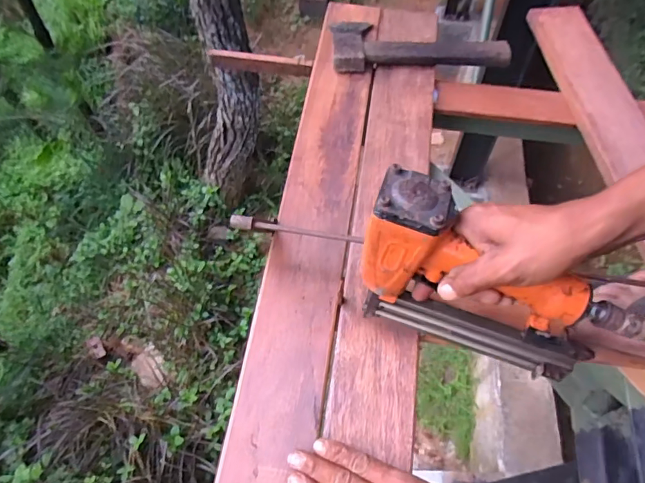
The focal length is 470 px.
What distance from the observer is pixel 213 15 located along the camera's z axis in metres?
2.26

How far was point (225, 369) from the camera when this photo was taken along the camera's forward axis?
9.144ft

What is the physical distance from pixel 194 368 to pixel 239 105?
154.7 cm

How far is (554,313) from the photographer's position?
0.38 metres

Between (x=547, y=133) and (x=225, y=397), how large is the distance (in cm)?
238.8

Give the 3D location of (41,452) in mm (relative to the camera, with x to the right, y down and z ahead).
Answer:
(-1310, 992, 2213)

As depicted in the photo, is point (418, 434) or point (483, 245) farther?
point (418, 434)

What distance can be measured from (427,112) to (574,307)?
375 mm

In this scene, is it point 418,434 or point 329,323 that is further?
point 418,434

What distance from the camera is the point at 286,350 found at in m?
0.49

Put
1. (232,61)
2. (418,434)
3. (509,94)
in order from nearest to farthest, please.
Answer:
(509,94)
(232,61)
(418,434)

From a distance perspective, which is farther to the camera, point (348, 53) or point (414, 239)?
point (348, 53)

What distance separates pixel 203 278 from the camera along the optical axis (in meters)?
2.89

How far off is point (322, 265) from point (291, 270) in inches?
1.41

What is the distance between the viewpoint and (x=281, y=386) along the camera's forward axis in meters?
0.47

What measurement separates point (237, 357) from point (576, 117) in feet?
8.28

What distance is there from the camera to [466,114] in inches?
27.43

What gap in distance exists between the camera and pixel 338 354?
1.592 ft

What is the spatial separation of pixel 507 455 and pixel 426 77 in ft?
6.62

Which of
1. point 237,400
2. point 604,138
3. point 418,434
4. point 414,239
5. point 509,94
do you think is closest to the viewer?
point 414,239

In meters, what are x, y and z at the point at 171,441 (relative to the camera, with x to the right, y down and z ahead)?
(-0.755, 1.008, 2.340)

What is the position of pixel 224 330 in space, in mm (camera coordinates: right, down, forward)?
(-588, 540, 2825)

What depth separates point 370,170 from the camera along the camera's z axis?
61.2 cm
